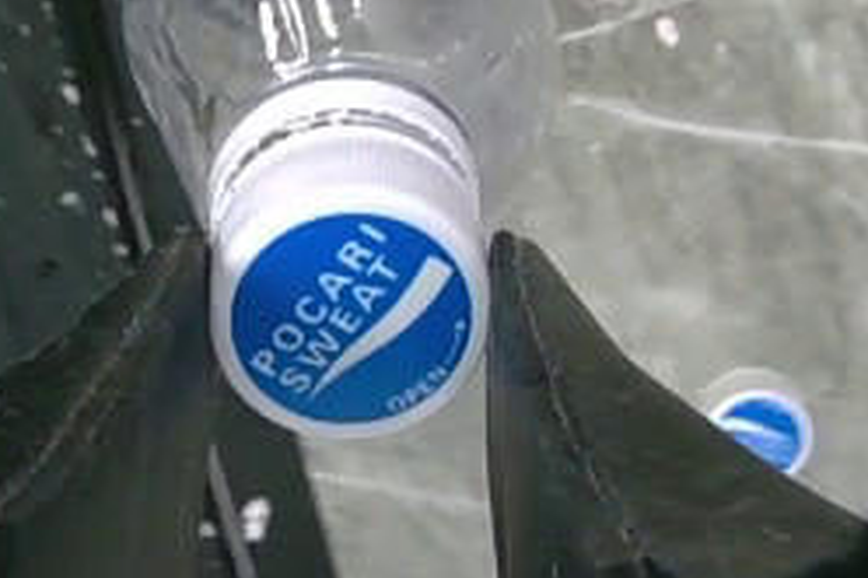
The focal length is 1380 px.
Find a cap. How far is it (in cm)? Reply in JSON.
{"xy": [344, 194], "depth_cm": 13.4}
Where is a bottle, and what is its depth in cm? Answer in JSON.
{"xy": [337, 5], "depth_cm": 16.5}
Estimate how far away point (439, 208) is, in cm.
13.7
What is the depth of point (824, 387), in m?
0.391
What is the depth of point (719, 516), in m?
0.076
